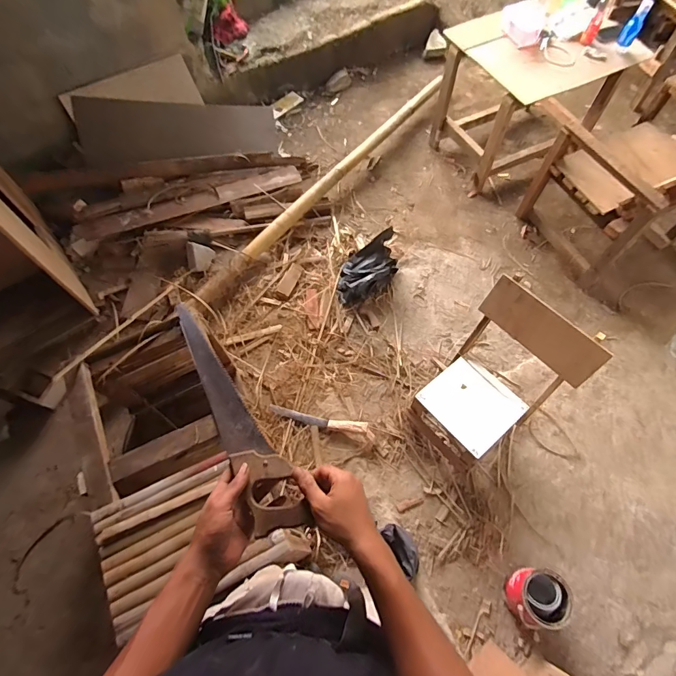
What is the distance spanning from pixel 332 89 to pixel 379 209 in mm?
992

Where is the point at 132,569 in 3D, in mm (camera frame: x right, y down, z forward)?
(-482, 545, 944)

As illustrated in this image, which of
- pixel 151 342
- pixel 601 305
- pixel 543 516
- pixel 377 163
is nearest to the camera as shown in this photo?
pixel 151 342

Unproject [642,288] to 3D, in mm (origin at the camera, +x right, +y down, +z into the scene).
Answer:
(1391, -228, 1836)

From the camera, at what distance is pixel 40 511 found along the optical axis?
1437 millimetres

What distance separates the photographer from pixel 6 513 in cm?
141.5

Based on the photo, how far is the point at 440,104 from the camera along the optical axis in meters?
2.114

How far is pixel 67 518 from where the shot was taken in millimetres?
1428

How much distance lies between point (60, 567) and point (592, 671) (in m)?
1.731

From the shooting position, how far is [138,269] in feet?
5.993

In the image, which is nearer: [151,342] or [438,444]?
[151,342]

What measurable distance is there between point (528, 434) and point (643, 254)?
1257 millimetres

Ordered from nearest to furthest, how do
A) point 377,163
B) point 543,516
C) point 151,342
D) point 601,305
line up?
point 151,342 < point 543,516 < point 601,305 < point 377,163

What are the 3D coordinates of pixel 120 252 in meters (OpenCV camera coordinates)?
(-1.072, -0.423, 1.980)

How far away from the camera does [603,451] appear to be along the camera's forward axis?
1.518m

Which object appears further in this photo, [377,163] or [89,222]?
[377,163]

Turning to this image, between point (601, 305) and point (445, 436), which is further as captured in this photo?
point (601, 305)

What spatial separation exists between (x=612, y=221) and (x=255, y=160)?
64.40 inches

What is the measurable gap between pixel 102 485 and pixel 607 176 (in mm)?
1998

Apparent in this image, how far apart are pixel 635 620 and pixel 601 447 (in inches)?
21.55

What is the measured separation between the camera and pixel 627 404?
1.622 m

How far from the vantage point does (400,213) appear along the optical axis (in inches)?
80.99

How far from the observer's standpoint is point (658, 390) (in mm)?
1646
